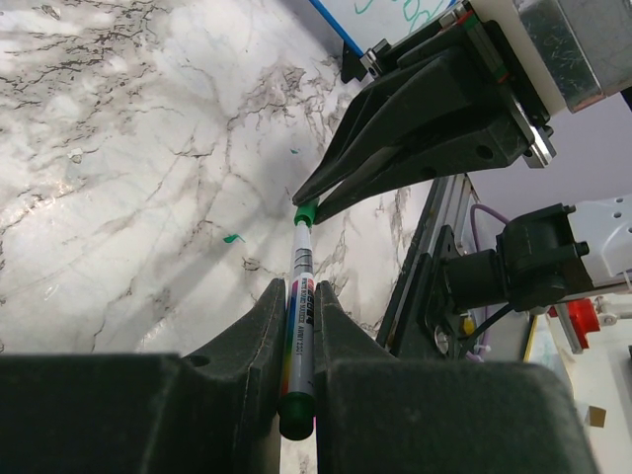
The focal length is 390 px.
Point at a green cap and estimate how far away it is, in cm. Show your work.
Pixel: (297, 407)
Endpoints: (296, 392), (296, 439)
Apparent span = 439 - 392 = 47 px
True span ≈ 1.0 cm
Distance = focal length × true span / apparent span = 390 × 1.0 / 47 = 8.3 cm
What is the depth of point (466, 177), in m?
0.72
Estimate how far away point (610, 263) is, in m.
0.34
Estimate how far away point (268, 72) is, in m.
0.29
